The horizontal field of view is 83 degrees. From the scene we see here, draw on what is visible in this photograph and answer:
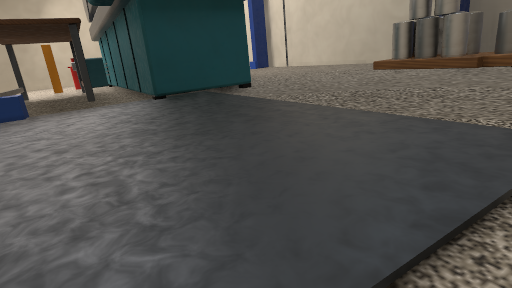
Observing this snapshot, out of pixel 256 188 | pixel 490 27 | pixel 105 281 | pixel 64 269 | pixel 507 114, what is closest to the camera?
pixel 105 281

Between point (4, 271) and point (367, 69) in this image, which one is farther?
point (367, 69)

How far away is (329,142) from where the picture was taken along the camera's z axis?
88.4 cm

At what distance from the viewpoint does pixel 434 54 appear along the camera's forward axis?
311.3 centimetres

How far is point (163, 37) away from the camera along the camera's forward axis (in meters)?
2.37

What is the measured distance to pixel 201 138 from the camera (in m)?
1.07

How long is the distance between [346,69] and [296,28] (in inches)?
104.60

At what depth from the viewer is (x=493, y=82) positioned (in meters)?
1.79

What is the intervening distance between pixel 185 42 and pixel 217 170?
2.02 meters

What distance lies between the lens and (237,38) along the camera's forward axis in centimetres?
271.0

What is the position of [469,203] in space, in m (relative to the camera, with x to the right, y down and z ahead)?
(0.358, 0.100, 0.491)

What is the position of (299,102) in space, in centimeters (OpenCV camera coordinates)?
(26.1, -24.9, 175.2)

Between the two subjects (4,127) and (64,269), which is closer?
(64,269)

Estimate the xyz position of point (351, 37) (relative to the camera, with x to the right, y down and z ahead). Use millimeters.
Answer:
(1670, -1863, 5113)

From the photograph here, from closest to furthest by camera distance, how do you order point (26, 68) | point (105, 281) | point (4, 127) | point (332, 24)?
point (105, 281) → point (4, 127) → point (332, 24) → point (26, 68)

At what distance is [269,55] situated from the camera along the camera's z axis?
287.27 inches

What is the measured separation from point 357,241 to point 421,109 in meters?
1.06

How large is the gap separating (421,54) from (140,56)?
2858 millimetres

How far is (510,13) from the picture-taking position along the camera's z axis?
2.56m

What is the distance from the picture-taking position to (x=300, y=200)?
1.821ft

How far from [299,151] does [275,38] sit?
21.708 ft

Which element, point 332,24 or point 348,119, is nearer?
point 348,119

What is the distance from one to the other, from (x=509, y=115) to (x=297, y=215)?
1.03 metres
